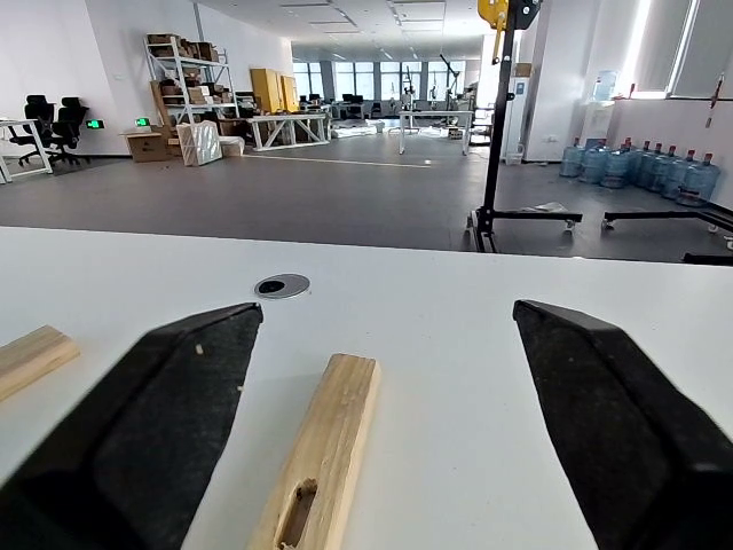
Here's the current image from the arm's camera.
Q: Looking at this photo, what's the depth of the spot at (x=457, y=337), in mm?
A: I'd estimate 296 mm.
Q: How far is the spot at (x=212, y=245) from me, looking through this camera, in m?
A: It's roughly 0.487 m from the lens.
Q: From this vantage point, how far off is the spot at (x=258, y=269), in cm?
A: Its depth is about 41.5 cm.
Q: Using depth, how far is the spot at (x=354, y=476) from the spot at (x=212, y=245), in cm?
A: Around 40.6 cm.
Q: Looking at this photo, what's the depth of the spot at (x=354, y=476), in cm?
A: 18.4 cm or so.
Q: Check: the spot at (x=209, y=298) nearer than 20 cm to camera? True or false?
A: false
